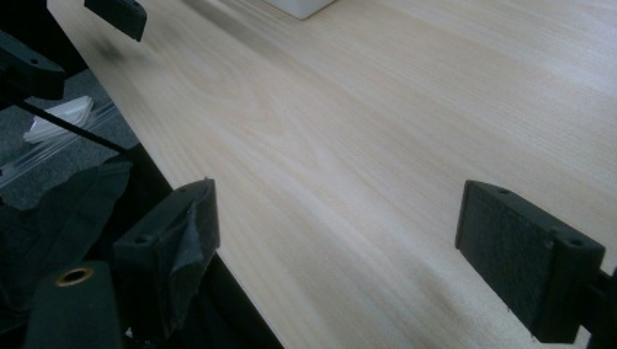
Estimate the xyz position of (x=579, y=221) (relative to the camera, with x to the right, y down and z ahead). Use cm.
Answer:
(10.6, 1.9, 12.2)

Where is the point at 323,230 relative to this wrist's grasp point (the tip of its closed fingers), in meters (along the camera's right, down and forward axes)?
(-0.002, 0.018, 0.026)

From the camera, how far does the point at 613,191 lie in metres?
0.127

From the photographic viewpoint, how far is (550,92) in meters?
0.160

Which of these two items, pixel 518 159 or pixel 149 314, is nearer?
pixel 149 314

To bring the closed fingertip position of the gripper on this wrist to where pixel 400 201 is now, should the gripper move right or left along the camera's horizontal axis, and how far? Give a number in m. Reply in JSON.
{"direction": "right", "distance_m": 0.032}

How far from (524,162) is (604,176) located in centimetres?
2.9

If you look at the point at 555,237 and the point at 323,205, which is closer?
the point at 555,237

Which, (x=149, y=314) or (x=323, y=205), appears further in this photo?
(x=323, y=205)

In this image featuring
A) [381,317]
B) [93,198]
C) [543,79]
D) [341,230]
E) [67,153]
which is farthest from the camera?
[67,153]

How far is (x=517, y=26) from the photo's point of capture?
0.192 meters

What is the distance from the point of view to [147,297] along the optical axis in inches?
2.47

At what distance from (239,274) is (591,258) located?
11.4 centimetres

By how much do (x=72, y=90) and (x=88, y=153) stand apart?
371 mm

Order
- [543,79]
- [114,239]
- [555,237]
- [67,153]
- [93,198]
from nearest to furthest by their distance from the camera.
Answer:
[555,237] < [543,79] < [114,239] < [93,198] < [67,153]

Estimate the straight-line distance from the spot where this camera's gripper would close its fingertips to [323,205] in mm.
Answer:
34

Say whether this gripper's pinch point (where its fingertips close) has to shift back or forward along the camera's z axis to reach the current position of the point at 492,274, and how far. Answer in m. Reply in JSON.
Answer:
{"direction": "back", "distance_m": 0.031}

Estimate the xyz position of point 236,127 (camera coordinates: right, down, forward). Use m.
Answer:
(-0.041, -0.027, 0.183)

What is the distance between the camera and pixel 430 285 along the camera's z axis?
0.119 meters

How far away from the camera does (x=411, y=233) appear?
131 mm

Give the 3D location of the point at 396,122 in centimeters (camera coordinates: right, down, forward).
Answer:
(4.6, -2.7, 16.6)

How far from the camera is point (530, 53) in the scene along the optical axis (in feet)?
0.583

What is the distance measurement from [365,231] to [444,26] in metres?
0.152

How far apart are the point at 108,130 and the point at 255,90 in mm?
1112

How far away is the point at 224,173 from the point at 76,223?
0.169 metres

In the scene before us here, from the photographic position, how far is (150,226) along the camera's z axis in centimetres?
6.8

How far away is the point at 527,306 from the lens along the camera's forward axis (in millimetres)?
70
